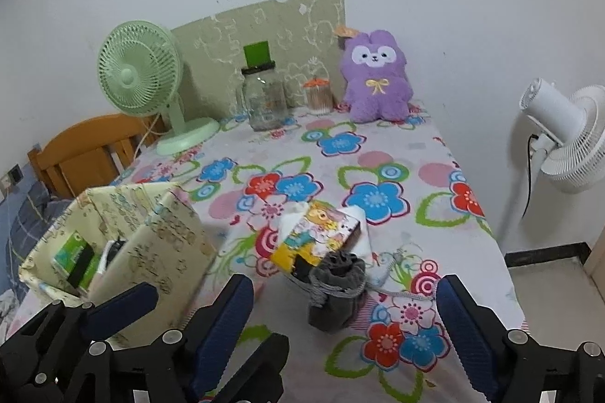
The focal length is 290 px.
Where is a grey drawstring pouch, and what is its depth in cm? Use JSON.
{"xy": [337, 290], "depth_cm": 19.0}
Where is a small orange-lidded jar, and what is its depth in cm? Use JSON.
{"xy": [319, 94], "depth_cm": 58.0}
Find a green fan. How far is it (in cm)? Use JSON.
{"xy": [141, 76], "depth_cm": 40.5}
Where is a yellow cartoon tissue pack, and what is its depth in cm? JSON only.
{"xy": [316, 235], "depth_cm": 24.5}
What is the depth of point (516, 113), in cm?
65.3
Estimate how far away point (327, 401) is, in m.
0.166
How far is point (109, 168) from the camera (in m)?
0.756
